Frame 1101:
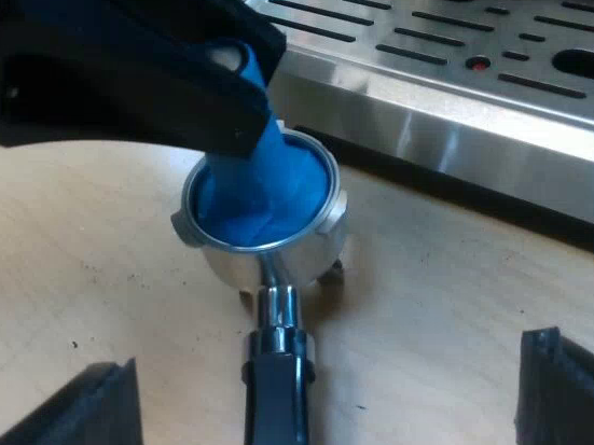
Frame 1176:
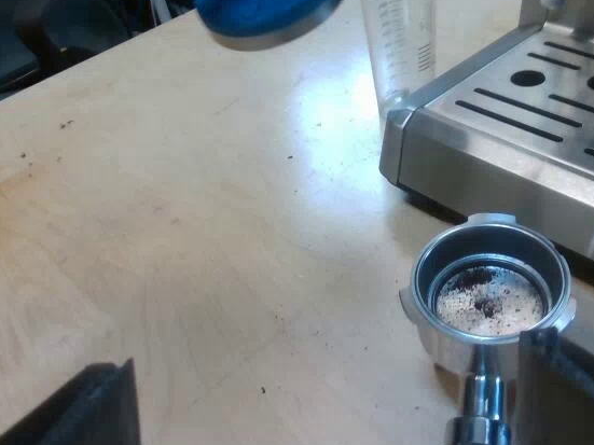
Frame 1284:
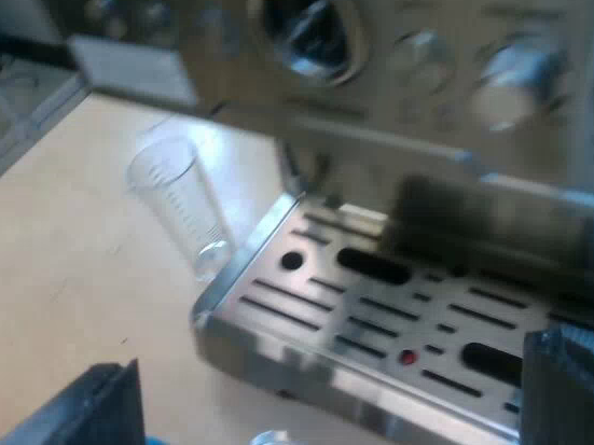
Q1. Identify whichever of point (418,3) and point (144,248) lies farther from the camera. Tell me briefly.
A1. Point (144,248), I'd say.

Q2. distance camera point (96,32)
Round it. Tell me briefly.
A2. Roughly 29 cm.

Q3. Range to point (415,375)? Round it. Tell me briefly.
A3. Looks like 38 cm.

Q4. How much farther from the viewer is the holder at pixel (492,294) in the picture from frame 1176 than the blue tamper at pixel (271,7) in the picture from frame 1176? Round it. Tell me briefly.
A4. The gap is 7 cm.

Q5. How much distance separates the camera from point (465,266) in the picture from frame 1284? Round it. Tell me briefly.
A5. About 42 cm.

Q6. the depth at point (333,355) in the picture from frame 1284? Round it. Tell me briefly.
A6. 40 cm from the camera.

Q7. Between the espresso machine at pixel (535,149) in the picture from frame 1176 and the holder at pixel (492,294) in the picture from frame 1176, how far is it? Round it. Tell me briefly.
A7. The distance is about 9 cm.

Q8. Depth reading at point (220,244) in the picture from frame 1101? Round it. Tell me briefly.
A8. Around 22 cm.

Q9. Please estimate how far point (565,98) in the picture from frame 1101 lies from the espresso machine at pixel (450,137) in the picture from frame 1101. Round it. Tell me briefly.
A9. About 5 cm apart.

